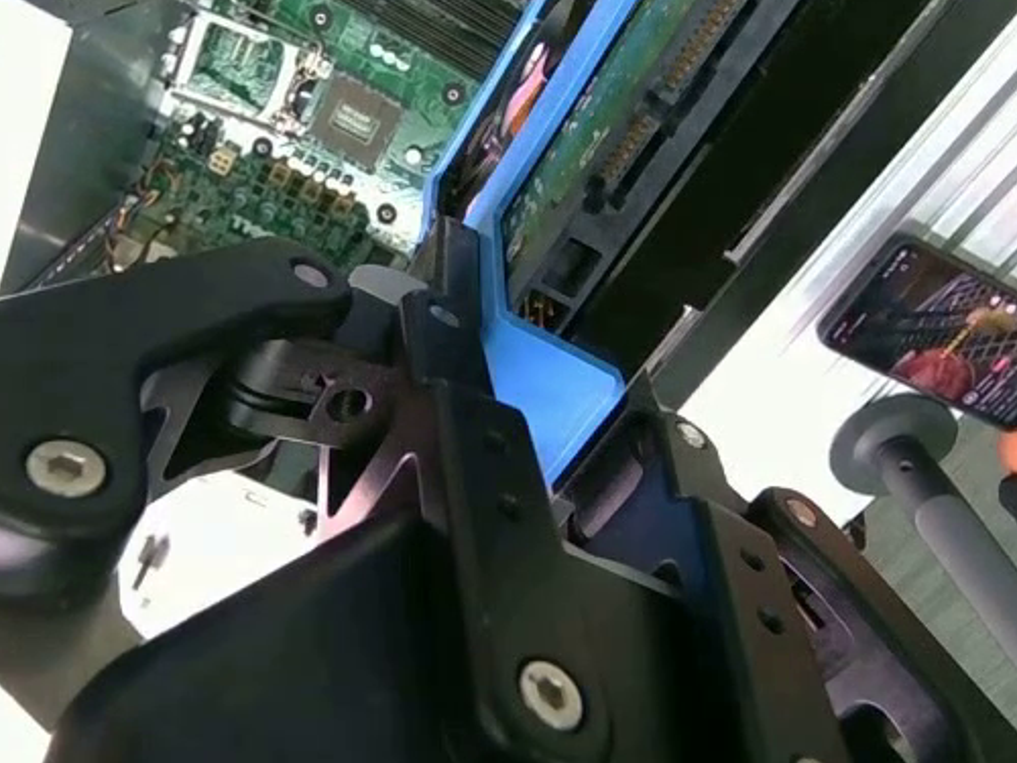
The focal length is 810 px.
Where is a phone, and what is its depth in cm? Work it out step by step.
Location: (956, 330)
Opposite edges: (930, 394), (991, 277)
Size in pixels = √((991 - 930)² + (394 - 277)²) = 132 px
Real size ≈ 8.0 cm
Depth = focal length × real size / size in pixels = 810 × 8.0 / 132 = 49.1 cm
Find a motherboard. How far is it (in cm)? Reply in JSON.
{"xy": [324, 98], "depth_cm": 41.1}
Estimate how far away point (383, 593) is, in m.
0.074
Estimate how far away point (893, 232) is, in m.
0.461
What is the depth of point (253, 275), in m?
0.104
